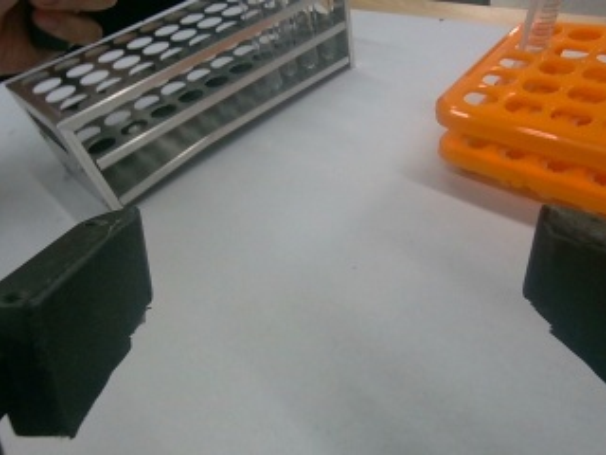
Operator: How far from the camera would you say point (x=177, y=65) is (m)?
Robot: About 0.259 m.
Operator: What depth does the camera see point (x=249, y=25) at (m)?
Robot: About 0.285 m.
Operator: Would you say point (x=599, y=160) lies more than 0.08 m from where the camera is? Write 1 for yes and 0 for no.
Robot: 1
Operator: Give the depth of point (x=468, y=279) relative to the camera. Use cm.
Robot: About 19.6 cm.
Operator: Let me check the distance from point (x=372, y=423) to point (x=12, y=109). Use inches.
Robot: About 19.2 in.
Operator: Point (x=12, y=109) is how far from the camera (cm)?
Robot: About 44.3 cm.
